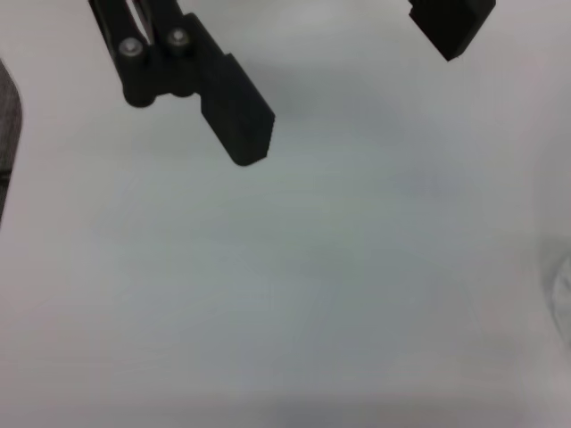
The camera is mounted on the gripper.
<question>Estimate how far from the lens point (401, 316) is. In centimeters, please. No need to be exact. Reply in plain English.</question>
<answer>Seen from the camera, point (401, 316) lies at a depth of 22 centimetres.</answer>
<question>Of point (323, 341) and point (352, 37), which is a longer way from the camera? Reply in plain English.</question>
<answer>Checking point (323, 341) against point (352, 37), the farther from the camera turns out to be point (352, 37).</answer>
<question>what depth is point (372, 259) at
In centimeters, please. No need to be exact. Reply in plain English.</question>
<answer>Point (372, 259) sits 23 centimetres from the camera.</answer>
<question>How far off is point (228, 234) from whoever took this picture? In centimeters, please. No need to be exact. Reply in plain English.</question>
<answer>Measured from the camera, point (228, 234) is 23 centimetres away.</answer>
<question>How far from point (18, 272) is point (323, 341)? In centimeters, please. No need to be exact. Reply in plain English.</question>
<answer>distance from point (323, 341) to point (18, 272) is roughly 12 centimetres</answer>
<question>Depth estimate for point (18, 272), please. In centimeters, please. No need to be exact. Reply in plain English.</question>
<answer>The estimated depth of point (18, 272) from the camera is 21 centimetres.</answer>
<question>What distance is point (487, 379) from the camera at? In centimeters, please. No need to be exact. Reply in plain English.</question>
<answer>Seen from the camera, point (487, 379) lies at a depth of 21 centimetres.</answer>
